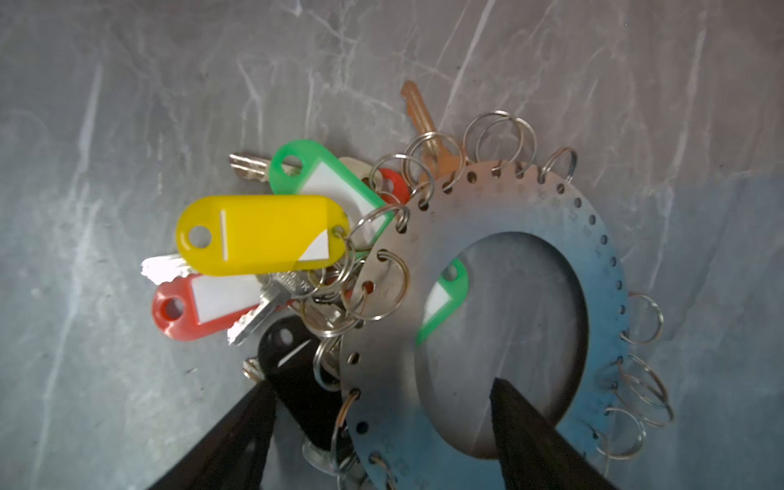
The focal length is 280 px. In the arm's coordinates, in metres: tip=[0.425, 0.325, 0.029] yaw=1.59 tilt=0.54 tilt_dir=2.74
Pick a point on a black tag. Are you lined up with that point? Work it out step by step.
Black tag: at (297, 373)
Spot straight below the gripper: (377, 389)
Error right in the image ≈ -0.028 m
Error up in the image ≈ 0.007 m
Image right, in the arm's axes = (cos(yaw), sin(yaw)) = (cos(1.59), sin(1.59)) = (-0.019, 1.000)
Image up, in the arm's axes = (-sin(yaw), cos(yaw)) = (-1.000, -0.019)
Move = error right × image right + error up × image up = -0.028 × (-0.019, 1.000) + 0.007 × (-1.000, -0.019) = (-0.006, -0.028) m
Target = tip + move = (0.425, 0.325) + (-0.006, -0.028) = (0.419, 0.297) m
Length of the move = √((-0.006)² + (-0.028)²) = 0.029 m
Lined up (within 0.02 m)? 0.029 ≥ 0.02, so no
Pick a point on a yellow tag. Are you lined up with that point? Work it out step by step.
Yellow tag: at (258, 231)
Spot straight below the gripper: (377, 389)
Error right in the image ≈ -0.038 m
Error up in the image ≈ 0.052 m
Image right, in the arm's axes = (cos(yaw), sin(yaw)) = (cos(1.59), sin(1.59)) = (-0.019, 1.000)
Image up, in the arm's axes = (-sin(yaw), cos(yaw)) = (-1.000, -0.019)
Move = error right × image right + error up × image up = -0.038 × (-0.019, 1.000) + 0.052 × (-1.000, -0.019) = (-0.051, -0.039) m
Target = tip + move = (0.425, 0.325) + (-0.051, -0.039) = (0.374, 0.286) m
Length of the move = √((-0.051)² + (-0.039)²) = 0.064 m
Lined up (within 0.02 m)? 0.064 ≥ 0.02, so no
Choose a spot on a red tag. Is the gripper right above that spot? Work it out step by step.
Red tag: at (199, 305)
Spot straight below the gripper: (377, 389)
Error right in the image ≈ -0.058 m
Error up in the image ≈ 0.029 m
Image right, in the arm's axes = (cos(yaw), sin(yaw)) = (cos(1.59), sin(1.59)) = (-0.019, 1.000)
Image up, in the arm's axes = (-sin(yaw), cos(yaw)) = (-1.000, -0.019)
Move = error right × image right + error up × image up = -0.058 × (-0.019, 1.000) + 0.029 × (-1.000, -0.019) = (-0.028, -0.059) m
Target = tip + move = (0.425, 0.325) + (-0.028, -0.059) = (0.397, 0.266) m
Length of the move = √((-0.028)² + (-0.059)²) = 0.065 m
Lined up (within 0.02 m)? 0.065 ≥ 0.02, so no
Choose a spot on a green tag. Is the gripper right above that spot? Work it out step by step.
Green tag: at (323, 174)
Spot straight below the gripper: (377, 389)
Error right in the image ≈ -0.020 m
Error up in the image ≈ 0.069 m
Image right, in the arm's axes = (cos(yaw), sin(yaw)) = (cos(1.59), sin(1.59)) = (-0.019, 1.000)
Image up, in the arm's axes = (-sin(yaw), cos(yaw)) = (-1.000, -0.019)
Move = error right × image right + error up × image up = -0.020 × (-0.019, 1.000) + 0.069 × (-1.000, -0.019) = (-0.069, -0.021) m
Target = tip + move = (0.425, 0.325) + (-0.069, -0.021) = (0.356, 0.304) m
Length of the move = √((-0.069)² + (-0.021)²) = 0.072 m
Lined up (within 0.02 m)? 0.072 ≥ 0.02, so no
